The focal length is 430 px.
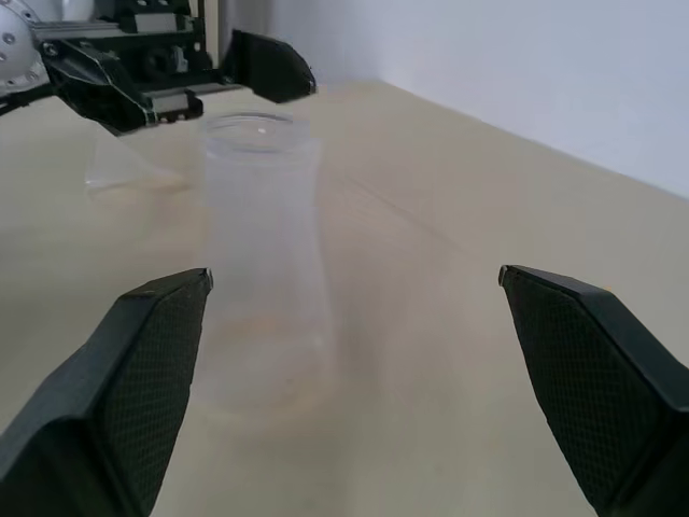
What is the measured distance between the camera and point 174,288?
81 millimetres

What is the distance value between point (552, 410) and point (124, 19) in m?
0.235

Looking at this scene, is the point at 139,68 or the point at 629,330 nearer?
the point at 629,330

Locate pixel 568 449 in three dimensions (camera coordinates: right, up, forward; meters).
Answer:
(0.040, -0.034, 0.074)

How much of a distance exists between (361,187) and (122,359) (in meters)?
0.401

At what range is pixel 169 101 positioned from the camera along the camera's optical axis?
0.693ft

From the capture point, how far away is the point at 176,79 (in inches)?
8.45

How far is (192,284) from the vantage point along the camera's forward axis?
0.296 ft

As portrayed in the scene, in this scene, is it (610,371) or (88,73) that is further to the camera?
(88,73)

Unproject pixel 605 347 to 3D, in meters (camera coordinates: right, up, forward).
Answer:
(0.041, -0.014, 0.065)

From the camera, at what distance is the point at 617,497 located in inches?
2.50

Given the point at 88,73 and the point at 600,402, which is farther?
the point at 88,73

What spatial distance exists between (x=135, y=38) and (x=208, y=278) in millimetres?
161

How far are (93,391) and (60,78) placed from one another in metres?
0.169

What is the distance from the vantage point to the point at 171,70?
0.213 m

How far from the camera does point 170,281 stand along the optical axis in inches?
3.45

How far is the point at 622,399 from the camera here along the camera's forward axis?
0.062 meters
